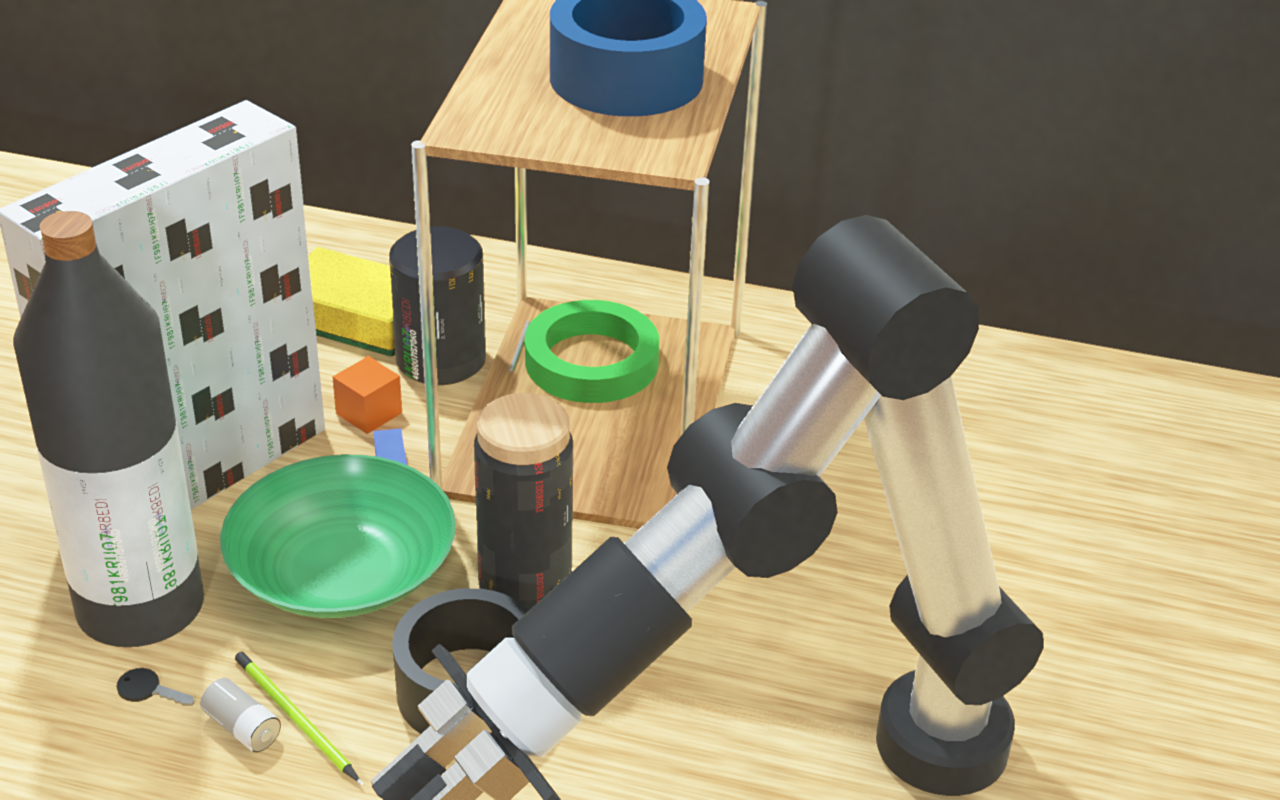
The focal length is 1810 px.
Input: Determine whether pixel (867, 200) or the jar @ (523, 496) is closer to the camera.
Output: The jar @ (523, 496).
Input: Checking: how far is pixel (899, 410) from my camera right now?
Output: 92.8 centimetres.
Input: Check whether the pen @ (297, 716) lies at a greater depth than pixel (867, 307). Reply YES or NO.
Output: YES.
Input: depth of the key @ (148, 687)
Output: 119.3 centimetres.
Input: Estimate the distance from the camera to the battery @ (240, 714).
Output: 115.0 centimetres.
Input: Which is farther from the spot the photo was taken from, pixel (61, 481) or pixel (530, 373)?
Output: Pixel (530, 373).
Input: Find the real distance, not the image one, between pixel (867, 307) and the key @ (148, 687).
Output: 58.8 centimetres.
Input: Can you tell if pixel (471, 43) is closer to the camera than pixel (114, 175)? Reply YES or NO.
Output: NO.
